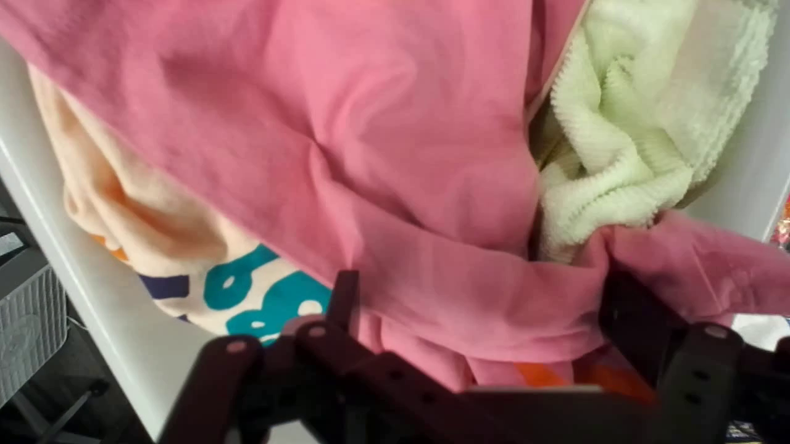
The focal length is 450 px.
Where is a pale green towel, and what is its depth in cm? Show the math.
Location: (608, 153)
Edges: (552, 85), (721, 154)
Span in pixels = √((721 - 552)² + (154 - 85)²) = 183 px
Real span ≈ 5.6 cm
Distance = focal length × real span / span in pixels = 450 × 5.6 / 183 = 13.8 cm
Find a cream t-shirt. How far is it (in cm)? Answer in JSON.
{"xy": [142, 231], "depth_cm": 18.0}
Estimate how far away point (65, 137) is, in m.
0.170
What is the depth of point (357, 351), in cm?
10.5
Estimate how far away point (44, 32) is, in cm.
14.8
